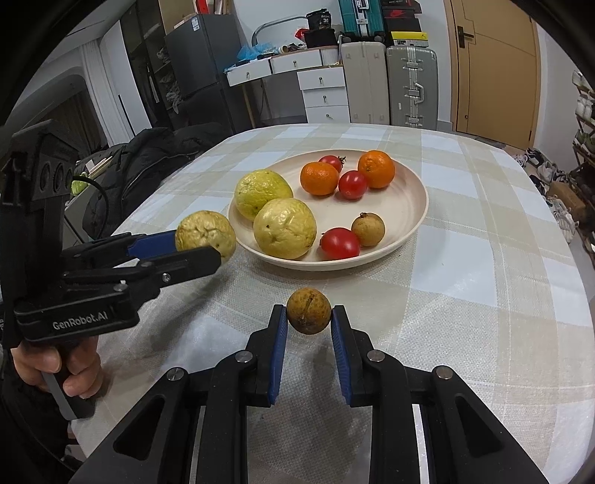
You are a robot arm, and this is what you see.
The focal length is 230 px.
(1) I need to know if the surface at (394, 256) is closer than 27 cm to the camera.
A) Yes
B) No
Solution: A
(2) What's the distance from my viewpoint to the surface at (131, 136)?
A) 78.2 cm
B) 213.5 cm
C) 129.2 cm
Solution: B
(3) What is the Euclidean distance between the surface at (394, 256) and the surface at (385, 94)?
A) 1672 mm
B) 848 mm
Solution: A
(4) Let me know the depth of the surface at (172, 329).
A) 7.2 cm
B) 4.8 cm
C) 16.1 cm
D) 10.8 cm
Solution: C
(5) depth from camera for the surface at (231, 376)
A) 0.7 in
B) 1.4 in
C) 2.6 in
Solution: C
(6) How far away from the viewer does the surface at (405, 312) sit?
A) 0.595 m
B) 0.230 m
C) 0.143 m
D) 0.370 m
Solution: C
